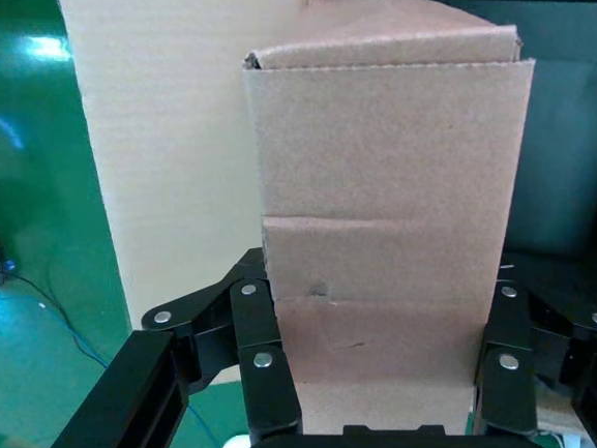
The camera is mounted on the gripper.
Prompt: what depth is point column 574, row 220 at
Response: 0.37 m

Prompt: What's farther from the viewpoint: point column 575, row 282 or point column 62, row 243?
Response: point column 62, row 243

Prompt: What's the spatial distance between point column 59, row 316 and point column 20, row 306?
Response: 0.16 m

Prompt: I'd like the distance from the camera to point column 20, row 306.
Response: 1.65 m

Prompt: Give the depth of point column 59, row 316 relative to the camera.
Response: 1.61 m

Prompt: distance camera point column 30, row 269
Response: 1.53 m

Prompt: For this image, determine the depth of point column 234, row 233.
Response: 0.32 m

